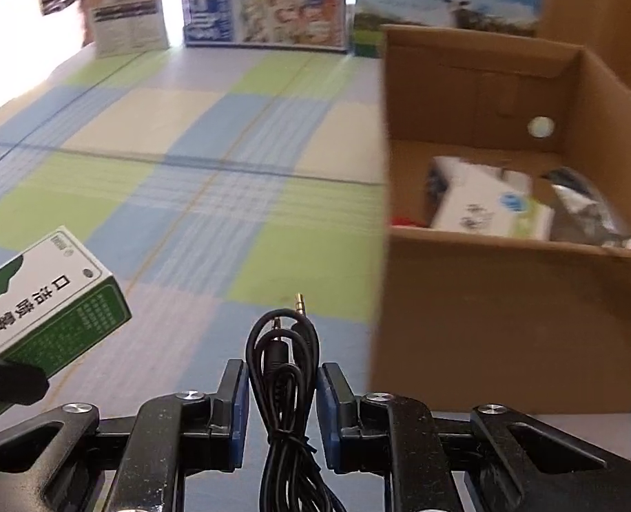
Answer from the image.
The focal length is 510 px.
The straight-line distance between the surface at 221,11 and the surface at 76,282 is 64.9 centimetres.
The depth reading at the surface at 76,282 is 21.5 centimetres.
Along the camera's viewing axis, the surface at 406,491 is 6.6 centimetres out.
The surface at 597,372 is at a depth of 25.5 centimetres.
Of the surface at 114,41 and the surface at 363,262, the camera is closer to the surface at 363,262.
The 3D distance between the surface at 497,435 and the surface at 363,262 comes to 31.5 centimetres.
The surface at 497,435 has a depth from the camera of 8.2 centimetres.
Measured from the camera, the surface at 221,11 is 73.1 centimetres away.
